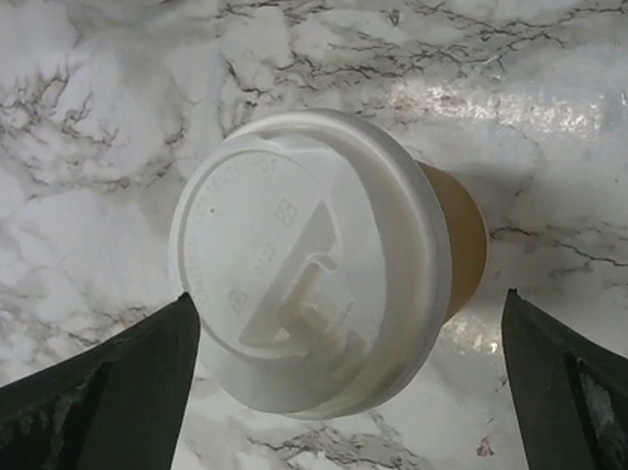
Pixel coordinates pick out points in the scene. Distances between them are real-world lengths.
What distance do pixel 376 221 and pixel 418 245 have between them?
0.012 m

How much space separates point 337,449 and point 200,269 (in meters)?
0.147

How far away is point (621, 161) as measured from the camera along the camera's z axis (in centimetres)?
20.0

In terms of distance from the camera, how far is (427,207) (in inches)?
5.72

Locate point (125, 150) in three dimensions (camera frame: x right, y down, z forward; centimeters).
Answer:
(-10.7, -4.8, 34.8)

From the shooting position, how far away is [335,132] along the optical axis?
0.514 feet

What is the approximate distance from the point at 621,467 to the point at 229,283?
0.111 meters

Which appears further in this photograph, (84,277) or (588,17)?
(84,277)

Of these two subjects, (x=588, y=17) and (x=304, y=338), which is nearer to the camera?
(x=304, y=338)

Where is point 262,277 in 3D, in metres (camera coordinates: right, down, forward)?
(-0.013, 0.011, 0.157)

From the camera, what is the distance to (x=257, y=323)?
0.159m

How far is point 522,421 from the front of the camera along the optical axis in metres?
0.129

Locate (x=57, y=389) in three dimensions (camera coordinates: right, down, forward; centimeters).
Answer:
(-3.9, 2.4, 9.4)

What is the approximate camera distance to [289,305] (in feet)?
0.502

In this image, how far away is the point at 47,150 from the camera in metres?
0.389

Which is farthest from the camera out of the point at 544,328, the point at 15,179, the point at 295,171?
the point at 15,179

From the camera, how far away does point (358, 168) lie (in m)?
0.146

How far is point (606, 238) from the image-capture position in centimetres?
20.4

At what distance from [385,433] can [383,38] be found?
17.3cm

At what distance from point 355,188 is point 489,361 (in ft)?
0.408

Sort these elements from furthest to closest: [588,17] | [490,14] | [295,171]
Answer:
[490,14], [588,17], [295,171]

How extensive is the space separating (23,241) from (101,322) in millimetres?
90

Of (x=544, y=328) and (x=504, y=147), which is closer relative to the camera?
(x=544, y=328)
